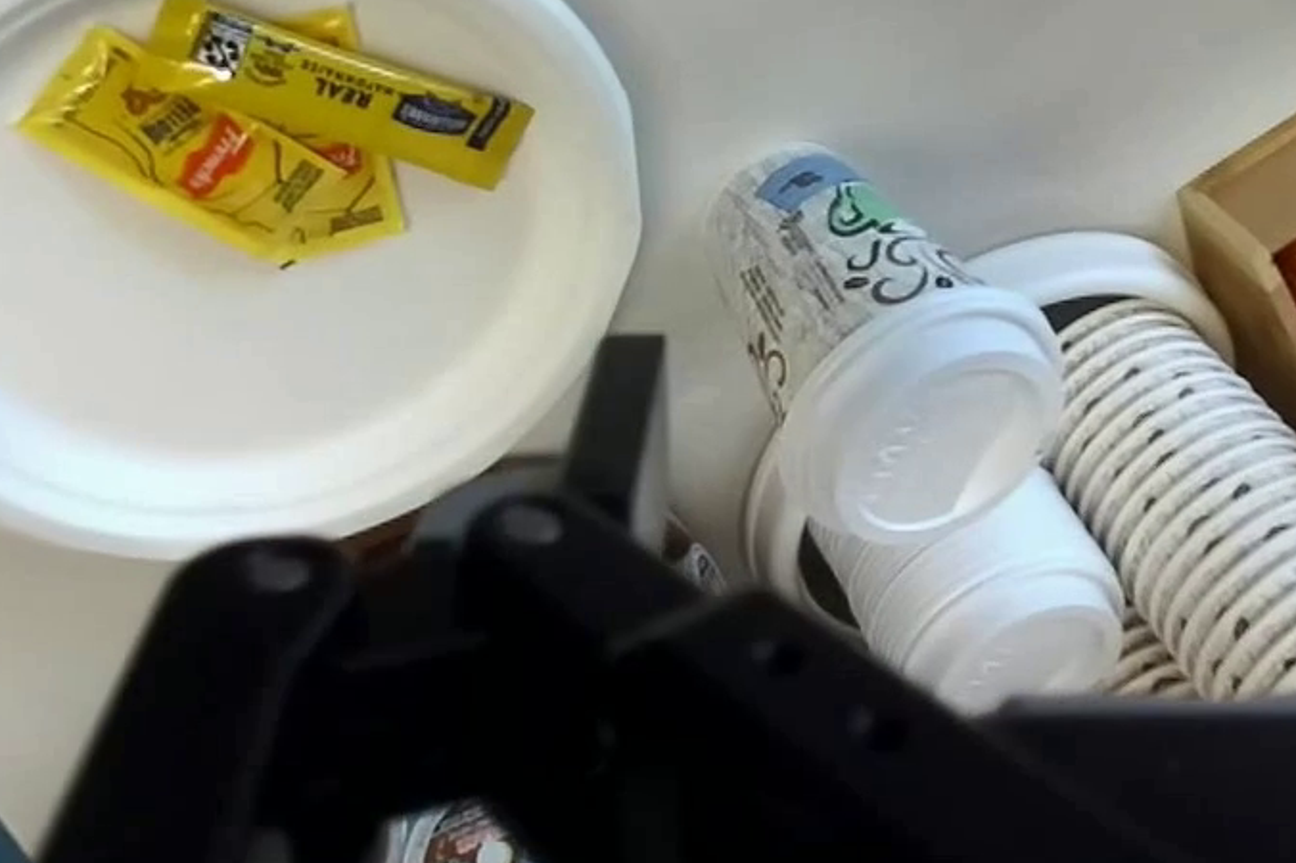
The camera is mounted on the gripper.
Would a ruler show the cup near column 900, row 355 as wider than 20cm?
nope

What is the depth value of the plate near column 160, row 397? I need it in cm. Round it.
approx. 43cm

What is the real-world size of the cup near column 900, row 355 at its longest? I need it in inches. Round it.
approx. 5in

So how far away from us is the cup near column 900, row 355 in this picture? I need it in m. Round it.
approx. 0.39m

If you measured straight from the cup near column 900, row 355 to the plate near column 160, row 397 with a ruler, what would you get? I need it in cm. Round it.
approx. 23cm

